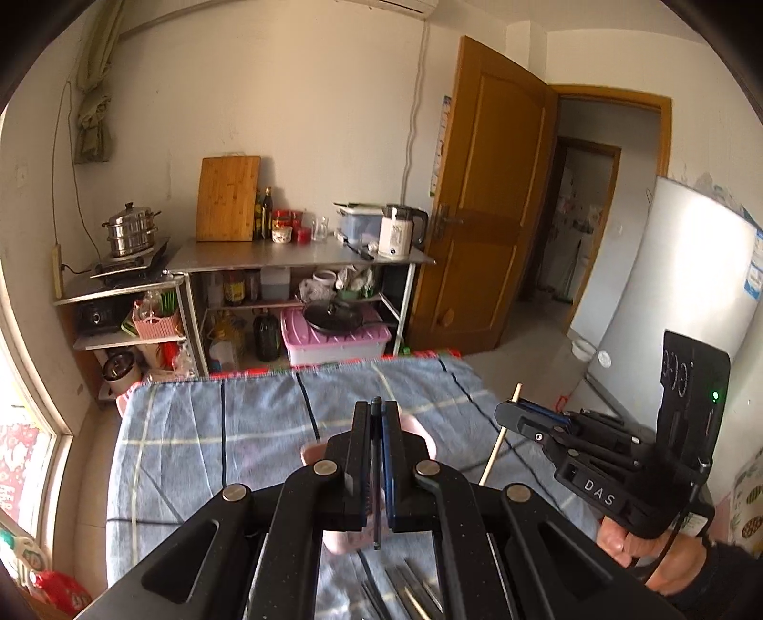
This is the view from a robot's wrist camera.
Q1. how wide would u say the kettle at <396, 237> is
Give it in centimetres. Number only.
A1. 20.5

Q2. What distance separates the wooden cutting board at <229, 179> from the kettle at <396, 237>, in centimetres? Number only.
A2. 87.6

